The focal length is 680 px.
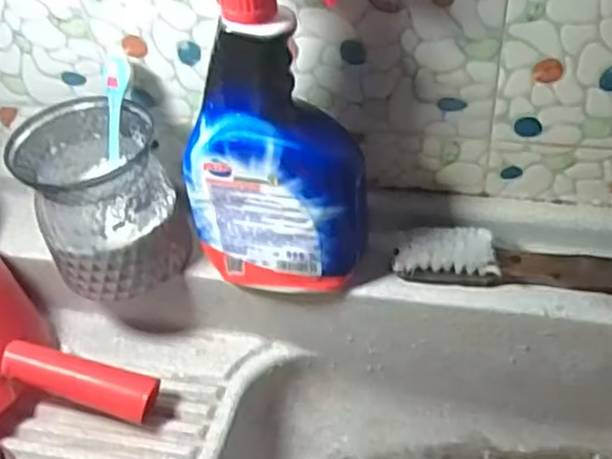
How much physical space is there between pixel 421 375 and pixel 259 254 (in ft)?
0.586

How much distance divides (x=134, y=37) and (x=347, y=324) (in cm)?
27.2

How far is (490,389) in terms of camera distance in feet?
1.852

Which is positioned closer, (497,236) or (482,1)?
(482,1)

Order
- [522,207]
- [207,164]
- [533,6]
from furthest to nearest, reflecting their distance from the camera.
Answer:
1. [522,207]
2. [207,164]
3. [533,6]

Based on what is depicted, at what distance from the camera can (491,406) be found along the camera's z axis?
576 mm

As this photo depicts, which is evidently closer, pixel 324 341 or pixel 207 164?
pixel 207 164

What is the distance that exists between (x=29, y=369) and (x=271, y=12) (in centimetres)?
31.8

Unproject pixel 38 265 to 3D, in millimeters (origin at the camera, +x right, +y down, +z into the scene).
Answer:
(-233, 31, 607)

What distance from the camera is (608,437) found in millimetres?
553

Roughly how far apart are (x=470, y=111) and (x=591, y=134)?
8.7 centimetres

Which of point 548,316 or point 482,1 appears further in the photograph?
point 548,316

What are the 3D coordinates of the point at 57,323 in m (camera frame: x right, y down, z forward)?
(-0.221, 0.083, 0.619)

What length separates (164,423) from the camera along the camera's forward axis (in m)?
0.527

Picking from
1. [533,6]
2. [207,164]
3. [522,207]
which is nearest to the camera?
[533,6]

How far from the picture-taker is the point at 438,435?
0.592m

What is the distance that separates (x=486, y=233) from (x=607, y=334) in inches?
4.45

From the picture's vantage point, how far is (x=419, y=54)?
1.516 ft

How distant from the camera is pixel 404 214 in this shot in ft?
1.751

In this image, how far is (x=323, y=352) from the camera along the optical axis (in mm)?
579

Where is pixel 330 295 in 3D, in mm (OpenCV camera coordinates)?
(19, 51, 523)

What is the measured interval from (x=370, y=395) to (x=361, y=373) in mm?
38

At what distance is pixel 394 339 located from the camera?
545mm
